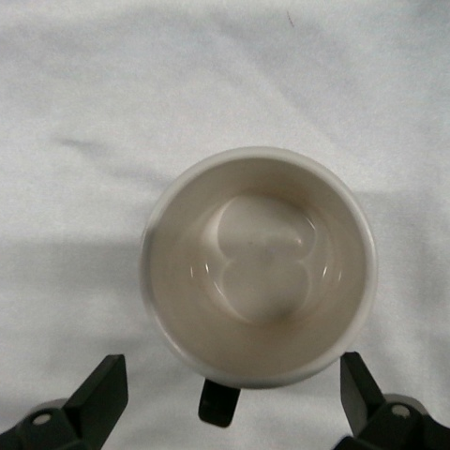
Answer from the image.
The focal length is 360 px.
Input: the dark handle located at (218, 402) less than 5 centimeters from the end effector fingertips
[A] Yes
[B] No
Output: [A] Yes
